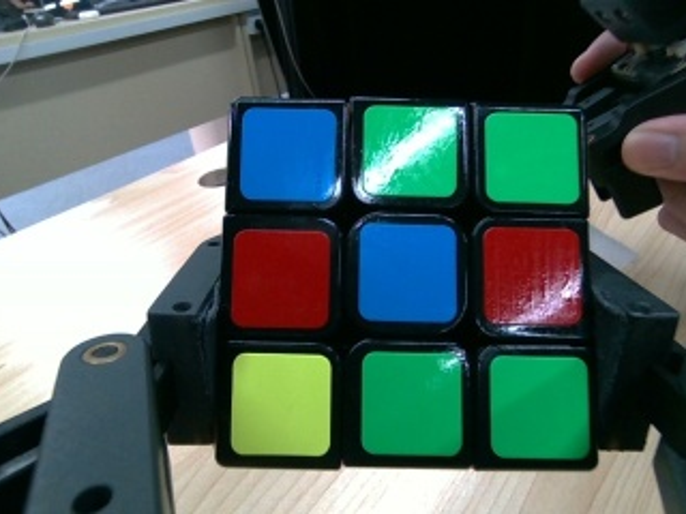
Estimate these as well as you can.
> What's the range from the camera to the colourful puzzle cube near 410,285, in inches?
3.1
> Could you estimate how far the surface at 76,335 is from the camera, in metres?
0.292
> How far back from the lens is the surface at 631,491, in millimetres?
180
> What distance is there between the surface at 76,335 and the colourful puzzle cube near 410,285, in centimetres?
28.4
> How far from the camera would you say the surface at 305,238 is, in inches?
3.1
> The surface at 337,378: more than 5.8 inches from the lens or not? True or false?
False
